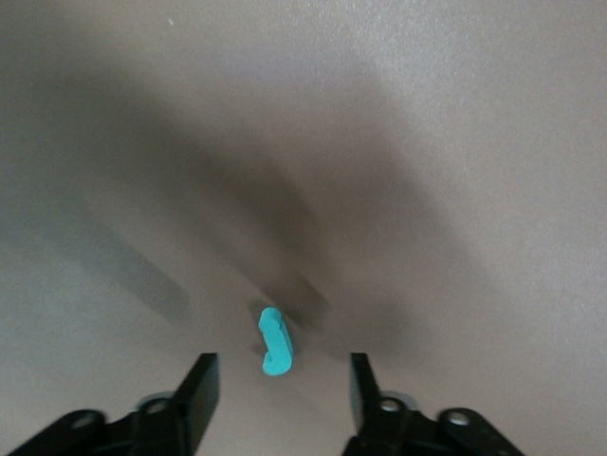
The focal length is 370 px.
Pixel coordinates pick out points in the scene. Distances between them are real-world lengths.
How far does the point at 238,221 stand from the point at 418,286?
0.268ft

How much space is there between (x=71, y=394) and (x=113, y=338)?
1.92 inches

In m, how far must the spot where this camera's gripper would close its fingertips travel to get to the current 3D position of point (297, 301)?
0.03

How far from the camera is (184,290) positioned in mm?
165

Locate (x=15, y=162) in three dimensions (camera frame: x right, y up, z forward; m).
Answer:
(-0.116, 0.027, 0.145)

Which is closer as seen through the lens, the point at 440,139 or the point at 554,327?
the point at 440,139

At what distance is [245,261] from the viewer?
6.21 inches

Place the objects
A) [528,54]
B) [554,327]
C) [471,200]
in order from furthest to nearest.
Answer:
[554,327] > [471,200] > [528,54]

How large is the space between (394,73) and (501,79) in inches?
1.45

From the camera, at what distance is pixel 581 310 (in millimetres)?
159

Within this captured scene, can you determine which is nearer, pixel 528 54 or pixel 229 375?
pixel 528 54

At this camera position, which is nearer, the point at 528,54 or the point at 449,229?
the point at 528,54

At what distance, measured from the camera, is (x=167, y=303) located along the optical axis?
16.8cm

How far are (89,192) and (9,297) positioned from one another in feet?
0.24

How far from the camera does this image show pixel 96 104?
5.31 inches

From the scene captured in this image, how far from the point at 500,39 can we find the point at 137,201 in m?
0.15

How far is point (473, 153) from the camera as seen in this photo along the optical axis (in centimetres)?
13.6

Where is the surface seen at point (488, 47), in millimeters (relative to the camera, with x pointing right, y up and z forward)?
(61, 62, 122)

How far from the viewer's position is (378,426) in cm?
10.3

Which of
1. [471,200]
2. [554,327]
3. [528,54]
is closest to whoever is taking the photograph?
[528,54]

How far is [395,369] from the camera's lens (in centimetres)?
17.7

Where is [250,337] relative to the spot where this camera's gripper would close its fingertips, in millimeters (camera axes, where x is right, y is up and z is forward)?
(-16, 12, 9)

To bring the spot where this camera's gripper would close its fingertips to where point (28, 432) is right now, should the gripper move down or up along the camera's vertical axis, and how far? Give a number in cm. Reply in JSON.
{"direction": "down", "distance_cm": 5.0}

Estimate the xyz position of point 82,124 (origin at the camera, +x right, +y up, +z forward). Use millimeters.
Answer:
(-85, 41, 138)

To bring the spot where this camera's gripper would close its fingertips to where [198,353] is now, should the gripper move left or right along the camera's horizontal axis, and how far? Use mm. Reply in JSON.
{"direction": "left", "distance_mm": 42}

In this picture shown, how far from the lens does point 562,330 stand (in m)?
0.16

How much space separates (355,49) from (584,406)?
199 mm
